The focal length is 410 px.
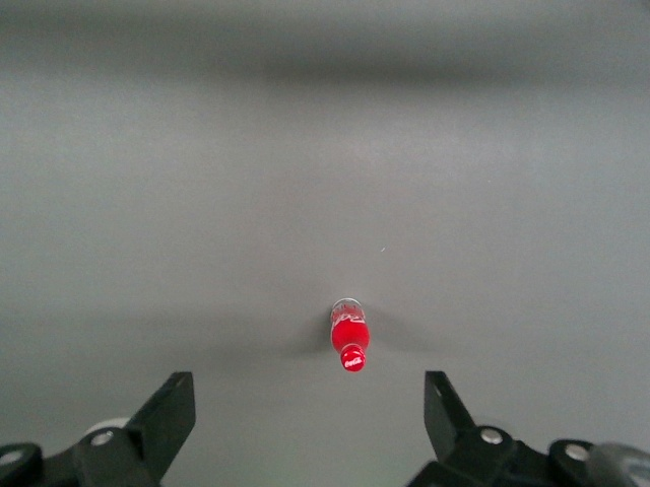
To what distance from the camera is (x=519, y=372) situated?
66.0 centimetres

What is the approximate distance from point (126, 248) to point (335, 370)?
1.249 ft

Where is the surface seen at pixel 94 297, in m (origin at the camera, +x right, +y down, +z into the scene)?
(-0.368, 0.089, 0.633)

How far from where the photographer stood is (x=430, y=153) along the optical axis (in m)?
0.604

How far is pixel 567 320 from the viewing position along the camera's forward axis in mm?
644

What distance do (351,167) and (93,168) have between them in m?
0.384

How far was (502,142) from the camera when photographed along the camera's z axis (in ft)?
1.975

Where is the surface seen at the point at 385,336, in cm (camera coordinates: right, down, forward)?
(8.7, 15.4, 64.4)

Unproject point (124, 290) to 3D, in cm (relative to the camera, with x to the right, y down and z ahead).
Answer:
(-32.2, 7.8, 63.0)

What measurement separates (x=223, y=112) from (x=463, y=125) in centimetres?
35.4

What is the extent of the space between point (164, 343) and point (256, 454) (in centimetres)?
24.4

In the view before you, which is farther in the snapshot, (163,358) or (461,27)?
(163,358)

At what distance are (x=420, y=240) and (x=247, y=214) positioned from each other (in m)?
0.270

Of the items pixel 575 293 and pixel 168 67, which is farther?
pixel 575 293

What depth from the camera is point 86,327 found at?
0.641 metres

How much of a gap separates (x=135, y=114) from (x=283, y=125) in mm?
216

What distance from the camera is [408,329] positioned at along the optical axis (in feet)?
2.108

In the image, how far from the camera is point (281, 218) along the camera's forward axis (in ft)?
2.022

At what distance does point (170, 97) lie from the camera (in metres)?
0.590

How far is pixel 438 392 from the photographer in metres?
0.122
